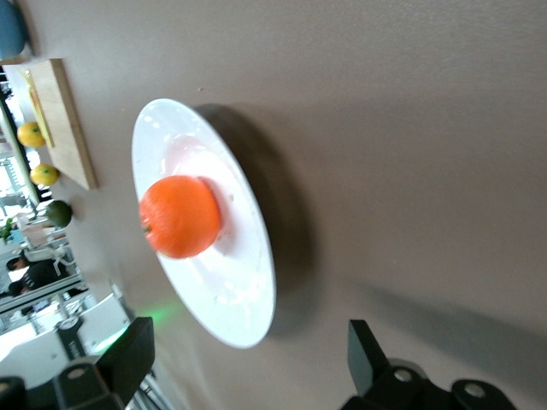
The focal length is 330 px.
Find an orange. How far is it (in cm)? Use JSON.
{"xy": [180, 216], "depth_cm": 25.6}
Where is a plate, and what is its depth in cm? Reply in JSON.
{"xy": [249, 295], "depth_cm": 26.2}
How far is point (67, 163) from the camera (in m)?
0.674
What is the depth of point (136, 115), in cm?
37.0
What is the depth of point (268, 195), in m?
0.236
